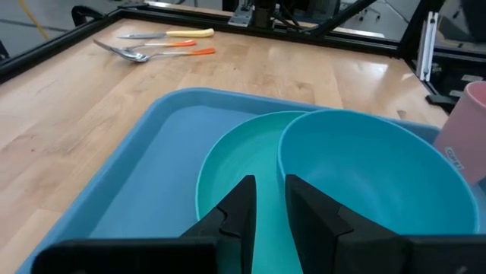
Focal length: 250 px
Is the blue bowl @ 355,154 found to the left or right of the tray @ 134,202 in this wrist-cam image? Right
in the picture, is the blue bowl @ 355,154 down or up relative to the tray @ 134,202? Up
